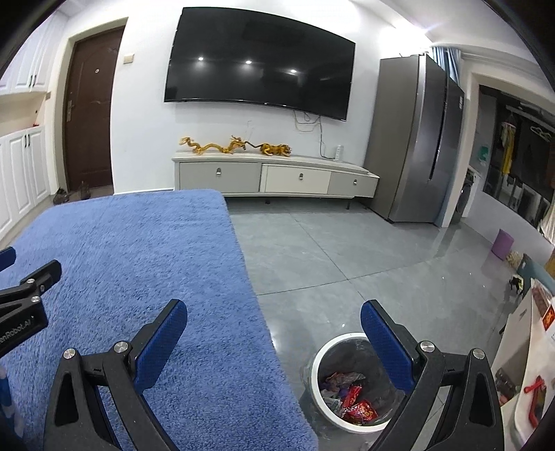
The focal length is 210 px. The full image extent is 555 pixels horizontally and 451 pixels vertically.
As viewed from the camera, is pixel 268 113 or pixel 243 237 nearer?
pixel 243 237

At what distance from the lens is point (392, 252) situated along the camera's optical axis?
1358 millimetres

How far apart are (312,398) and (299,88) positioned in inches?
74.56

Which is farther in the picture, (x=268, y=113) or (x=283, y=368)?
(x=268, y=113)

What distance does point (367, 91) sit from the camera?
160.4 cm

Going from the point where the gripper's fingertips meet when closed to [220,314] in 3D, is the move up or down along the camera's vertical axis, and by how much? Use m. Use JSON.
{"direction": "down", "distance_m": 0.040}

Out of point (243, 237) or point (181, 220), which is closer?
point (181, 220)

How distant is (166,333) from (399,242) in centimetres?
178.6

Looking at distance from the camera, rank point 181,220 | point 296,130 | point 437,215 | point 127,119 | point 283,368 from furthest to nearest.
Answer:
point 437,215
point 296,130
point 127,119
point 283,368
point 181,220

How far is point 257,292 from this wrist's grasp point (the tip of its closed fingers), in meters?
0.776

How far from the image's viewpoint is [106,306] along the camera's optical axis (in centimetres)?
18.5

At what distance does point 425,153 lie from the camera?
1.470 meters

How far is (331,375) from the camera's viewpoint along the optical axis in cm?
49.8

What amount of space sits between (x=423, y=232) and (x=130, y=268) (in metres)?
2.361

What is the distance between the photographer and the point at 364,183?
183.8cm

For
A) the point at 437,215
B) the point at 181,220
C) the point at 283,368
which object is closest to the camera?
the point at 181,220

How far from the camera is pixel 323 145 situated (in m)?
1.809

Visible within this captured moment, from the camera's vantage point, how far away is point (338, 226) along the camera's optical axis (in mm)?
1581

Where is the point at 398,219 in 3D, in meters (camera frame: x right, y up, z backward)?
(1.195, 0.219, -1.798)

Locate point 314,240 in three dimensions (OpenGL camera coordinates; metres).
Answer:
(0.259, 0.012, -1.351)

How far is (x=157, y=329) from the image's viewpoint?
0.077 metres

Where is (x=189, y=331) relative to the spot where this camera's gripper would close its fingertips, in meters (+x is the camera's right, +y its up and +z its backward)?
(-0.085, -0.052, -0.056)

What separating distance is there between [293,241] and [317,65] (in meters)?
1.498

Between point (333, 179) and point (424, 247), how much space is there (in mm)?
1015

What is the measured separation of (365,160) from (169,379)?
2368 millimetres

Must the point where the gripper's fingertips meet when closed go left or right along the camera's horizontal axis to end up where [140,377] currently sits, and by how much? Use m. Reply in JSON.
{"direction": "left", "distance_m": 0.050}

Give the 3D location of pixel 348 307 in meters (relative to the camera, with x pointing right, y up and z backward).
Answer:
(0.328, -0.287, -0.869)
